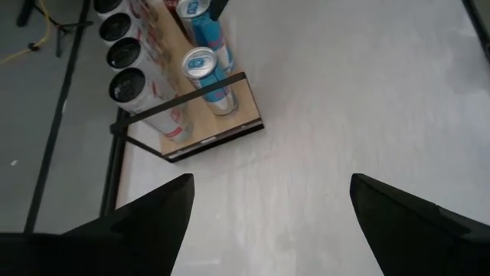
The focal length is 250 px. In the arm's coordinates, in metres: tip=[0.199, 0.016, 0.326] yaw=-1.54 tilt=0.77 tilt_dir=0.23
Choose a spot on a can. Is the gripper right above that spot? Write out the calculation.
Can: pixel (204, 31)
Going straight down, the gripper lands at: (293, 228)
Gap right in the picture ≈ -0.101 m
Gap up in the picture ≈ 0.261 m
Picture right, in the arm's axes = (cos(yaw), sin(yaw)) = (cos(-1.54), sin(-1.54)) = (0.031, -1.000)
Picture up, in the arm's axes = (-sin(yaw), cos(yaw)) = (1.000, 0.031)
Move = gap right × picture right + gap up × picture up = -0.101 × (0.031, -1.000) + 0.261 × (1.000, 0.031) = (0.258, 0.109) m
New position = tip + move = (0.199, 0.016) + (0.258, 0.109) = (0.457, 0.125) m
Length of the move = √(0.258² + 0.109²) = 0.280 m
Lined up (within 0.02 m)? 0.280 ≥ 0.02, so no
